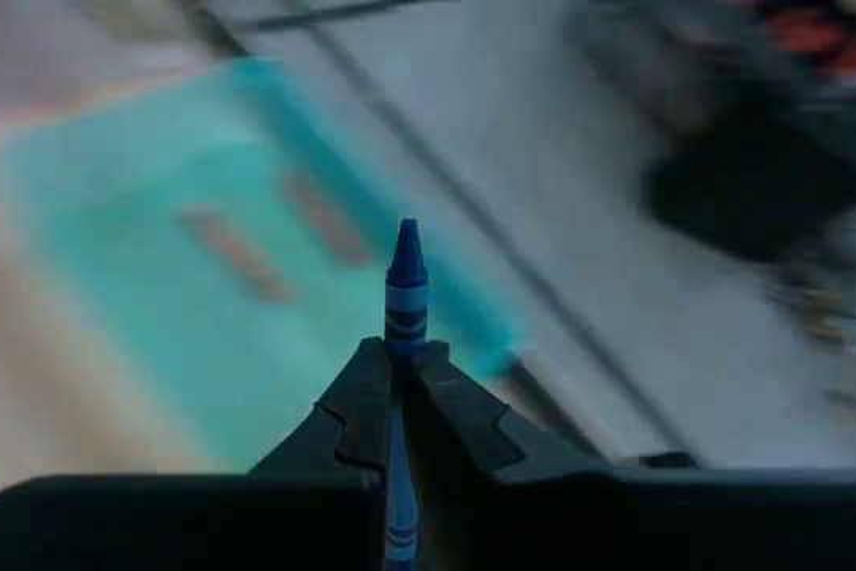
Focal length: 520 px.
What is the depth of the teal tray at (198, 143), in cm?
33.3
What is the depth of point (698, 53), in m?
2.385
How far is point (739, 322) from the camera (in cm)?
202.1
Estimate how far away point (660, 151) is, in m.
2.413
